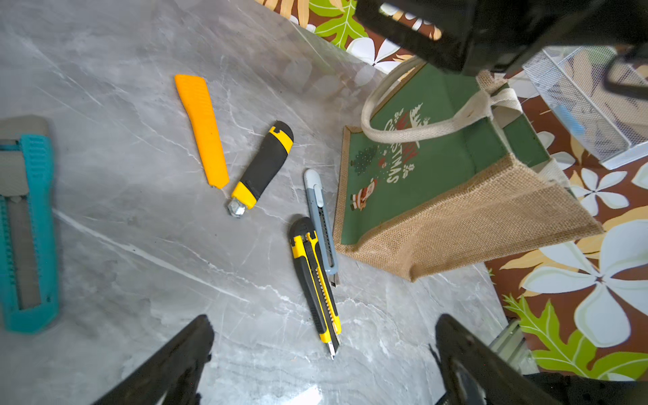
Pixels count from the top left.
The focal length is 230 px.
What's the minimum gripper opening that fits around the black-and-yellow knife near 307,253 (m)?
roughly 0.035 meters
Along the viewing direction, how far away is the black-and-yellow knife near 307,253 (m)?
roughly 0.288 meters
